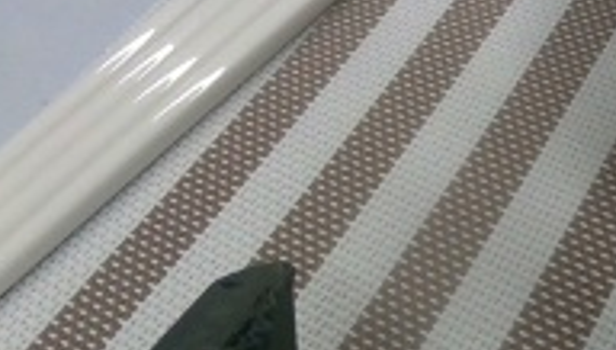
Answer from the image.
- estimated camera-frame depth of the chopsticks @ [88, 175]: 0.14 m
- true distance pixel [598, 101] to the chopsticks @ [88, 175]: 0.10 m
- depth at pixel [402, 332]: 0.11 m
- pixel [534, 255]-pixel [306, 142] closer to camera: pixel [534, 255]
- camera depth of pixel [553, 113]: 0.13 m
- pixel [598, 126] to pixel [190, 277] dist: 0.08 m
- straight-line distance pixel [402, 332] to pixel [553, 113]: 0.05 m
